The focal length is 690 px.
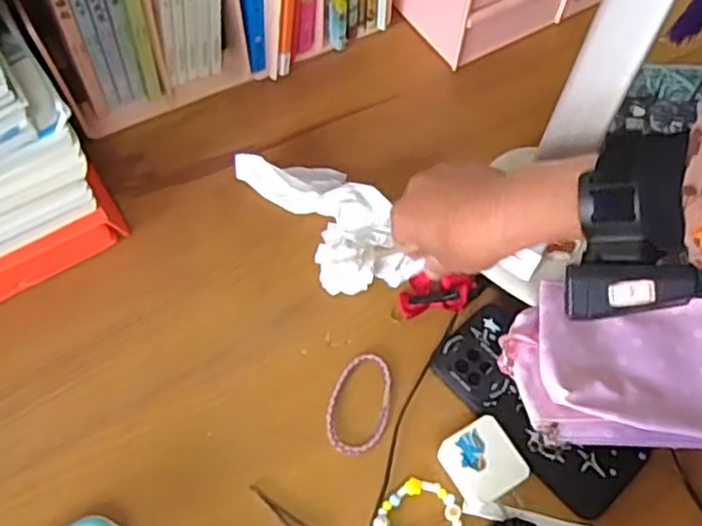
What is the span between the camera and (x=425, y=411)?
51.8 centimetres

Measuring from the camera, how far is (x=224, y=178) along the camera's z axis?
0.60 m

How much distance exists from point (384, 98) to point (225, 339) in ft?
0.93

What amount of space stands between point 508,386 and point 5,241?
1.273 ft

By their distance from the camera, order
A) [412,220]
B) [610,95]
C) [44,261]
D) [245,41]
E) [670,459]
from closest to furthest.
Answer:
1. [610,95]
2. [412,220]
3. [670,459]
4. [44,261]
5. [245,41]

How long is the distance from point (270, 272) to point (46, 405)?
19.3cm

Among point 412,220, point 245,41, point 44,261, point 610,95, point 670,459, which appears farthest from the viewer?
point 245,41

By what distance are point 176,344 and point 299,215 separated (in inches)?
5.93

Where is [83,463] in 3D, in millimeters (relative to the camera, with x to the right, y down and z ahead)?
(-189, 142, 492)

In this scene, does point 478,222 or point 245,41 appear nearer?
point 478,222

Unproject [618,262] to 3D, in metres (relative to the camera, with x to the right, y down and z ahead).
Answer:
(0.151, 0.000, 0.387)

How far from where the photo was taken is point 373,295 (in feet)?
1.85

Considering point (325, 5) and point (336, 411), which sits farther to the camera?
point (325, 5)

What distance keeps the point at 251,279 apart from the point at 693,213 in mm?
333

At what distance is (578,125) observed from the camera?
1.406 ft

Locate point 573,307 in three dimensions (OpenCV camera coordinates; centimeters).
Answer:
(12.7, 2.5, 39.4)

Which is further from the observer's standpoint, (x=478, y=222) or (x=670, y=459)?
(x=670, y=459)

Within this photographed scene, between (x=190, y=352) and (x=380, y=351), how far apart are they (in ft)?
0.48

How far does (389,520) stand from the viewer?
1.565 feet

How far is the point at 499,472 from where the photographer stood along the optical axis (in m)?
0.47

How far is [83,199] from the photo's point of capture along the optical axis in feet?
1.73

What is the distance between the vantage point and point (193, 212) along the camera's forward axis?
586mm

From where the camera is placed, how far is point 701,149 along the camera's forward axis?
342mm
